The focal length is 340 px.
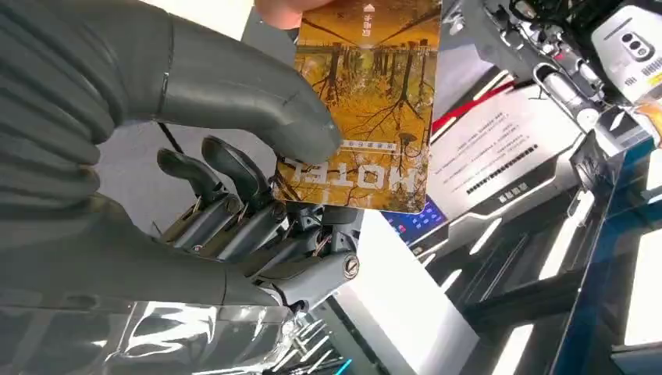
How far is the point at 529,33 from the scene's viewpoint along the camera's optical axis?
1.679 meters

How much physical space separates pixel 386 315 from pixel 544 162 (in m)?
6.706

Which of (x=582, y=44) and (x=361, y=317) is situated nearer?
(x=582, y=44)

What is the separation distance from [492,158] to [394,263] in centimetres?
609.3

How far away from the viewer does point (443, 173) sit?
9645 mm

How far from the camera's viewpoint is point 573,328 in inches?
96.21

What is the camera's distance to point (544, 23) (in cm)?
161.6

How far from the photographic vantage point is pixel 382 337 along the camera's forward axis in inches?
142.60

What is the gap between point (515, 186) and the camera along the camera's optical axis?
8.686 metres

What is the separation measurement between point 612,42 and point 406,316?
10.216ft

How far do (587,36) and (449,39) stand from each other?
8.410 ft

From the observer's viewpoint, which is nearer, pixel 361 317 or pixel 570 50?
pixel 570 50

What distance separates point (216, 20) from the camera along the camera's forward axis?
497mm

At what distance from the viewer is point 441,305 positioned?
404.1 cm

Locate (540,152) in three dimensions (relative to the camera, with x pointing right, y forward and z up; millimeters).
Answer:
(5050, 8103, 906)

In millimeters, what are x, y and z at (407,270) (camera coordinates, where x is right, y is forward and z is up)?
(910, 4072, -972)

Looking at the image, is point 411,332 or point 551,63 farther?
point 411,332

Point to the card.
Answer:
(367, 102)
